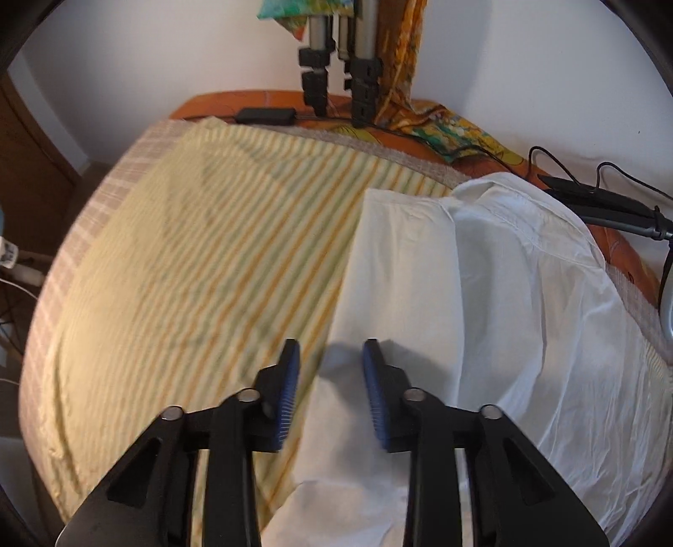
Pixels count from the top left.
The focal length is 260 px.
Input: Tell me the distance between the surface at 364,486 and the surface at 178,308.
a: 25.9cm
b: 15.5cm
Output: b
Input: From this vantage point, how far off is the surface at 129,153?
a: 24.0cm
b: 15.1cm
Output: a
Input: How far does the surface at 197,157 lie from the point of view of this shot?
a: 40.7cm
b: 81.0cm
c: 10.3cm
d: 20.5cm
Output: d
